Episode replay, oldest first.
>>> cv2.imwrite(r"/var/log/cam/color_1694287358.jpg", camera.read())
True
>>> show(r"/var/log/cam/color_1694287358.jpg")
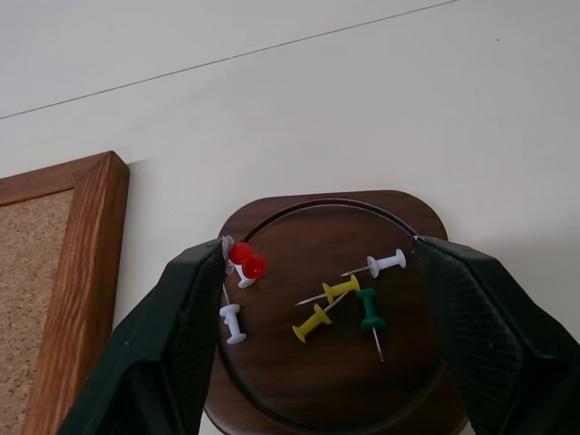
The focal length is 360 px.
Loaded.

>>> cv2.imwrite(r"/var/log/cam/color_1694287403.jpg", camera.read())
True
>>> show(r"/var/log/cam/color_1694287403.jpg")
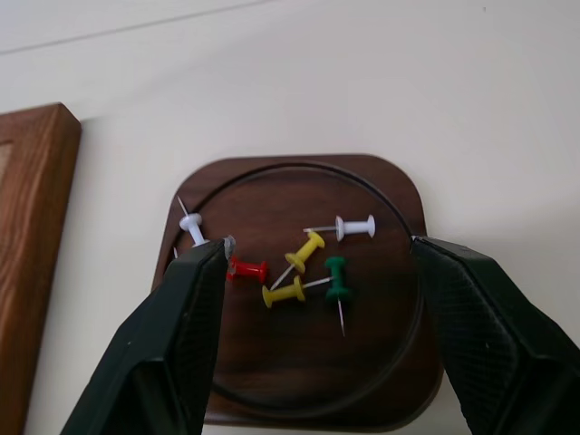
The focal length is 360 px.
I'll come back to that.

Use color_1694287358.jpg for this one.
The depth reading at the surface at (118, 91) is 24.1 cm.
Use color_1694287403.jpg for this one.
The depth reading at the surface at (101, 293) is 13.2 cm.
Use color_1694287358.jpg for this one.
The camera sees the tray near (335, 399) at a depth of 11.4 cm.
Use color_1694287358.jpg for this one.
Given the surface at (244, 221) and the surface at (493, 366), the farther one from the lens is the surface at (244, 221).
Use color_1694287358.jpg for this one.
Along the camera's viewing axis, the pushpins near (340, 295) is 13.1 cm out.
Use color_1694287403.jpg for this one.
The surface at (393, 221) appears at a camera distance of 12.3 cm.
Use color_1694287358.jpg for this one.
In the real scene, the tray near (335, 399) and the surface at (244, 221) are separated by 7.7 cm, point to point.
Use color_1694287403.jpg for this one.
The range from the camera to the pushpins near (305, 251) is 12.1 cm.
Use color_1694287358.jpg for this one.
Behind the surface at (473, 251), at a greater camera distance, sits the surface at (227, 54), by 16.0 cm.
